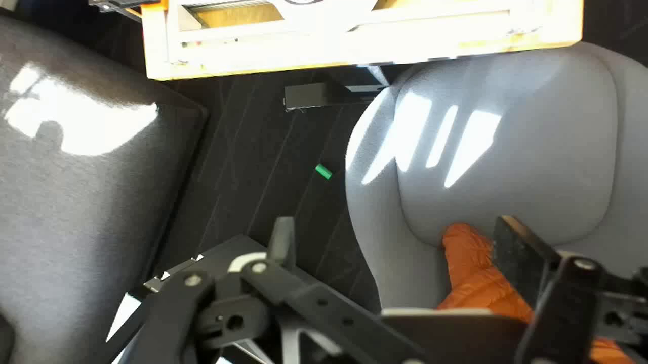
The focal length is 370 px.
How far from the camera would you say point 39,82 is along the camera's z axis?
1010 mm

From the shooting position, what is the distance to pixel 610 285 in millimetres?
112

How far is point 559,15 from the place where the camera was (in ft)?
1.49

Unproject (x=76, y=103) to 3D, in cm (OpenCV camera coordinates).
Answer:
(-67.8, -22.0, 100.8)

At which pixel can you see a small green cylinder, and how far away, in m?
(324, 172), 1.283 m

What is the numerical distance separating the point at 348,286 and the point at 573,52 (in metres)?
0.95

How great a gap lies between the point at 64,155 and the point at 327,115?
0.78 meters

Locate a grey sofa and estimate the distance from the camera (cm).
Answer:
(66, 212), 106.5 cm

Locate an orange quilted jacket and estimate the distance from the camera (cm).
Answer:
(466, 258), 76.0 cm

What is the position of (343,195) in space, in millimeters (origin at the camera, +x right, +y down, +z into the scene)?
(59, 39, 1283)

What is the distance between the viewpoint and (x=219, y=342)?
0.11 meters

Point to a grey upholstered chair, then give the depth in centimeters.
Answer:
[516, 152], 79.6 centimeters

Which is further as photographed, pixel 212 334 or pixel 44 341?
pixel 44 341

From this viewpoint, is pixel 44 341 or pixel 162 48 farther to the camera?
pixel 44 341

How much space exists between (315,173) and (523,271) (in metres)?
1.17

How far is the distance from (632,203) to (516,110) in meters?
0.30

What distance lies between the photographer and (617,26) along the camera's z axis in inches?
41.09

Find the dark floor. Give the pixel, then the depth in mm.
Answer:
(262, 141), 1335 mm

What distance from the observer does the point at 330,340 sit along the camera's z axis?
0.263 ft

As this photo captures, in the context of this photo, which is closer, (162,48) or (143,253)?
(162,48)

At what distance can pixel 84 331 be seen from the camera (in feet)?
3.86

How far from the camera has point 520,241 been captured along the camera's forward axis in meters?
0.14
